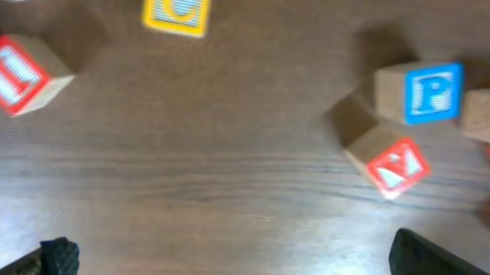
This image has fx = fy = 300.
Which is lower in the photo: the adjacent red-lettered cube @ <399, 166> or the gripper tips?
The gripper tips
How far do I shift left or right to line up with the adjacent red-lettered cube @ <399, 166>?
Right 10.6 cm
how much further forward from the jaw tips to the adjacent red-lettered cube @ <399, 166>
Roughly 8.5 cm
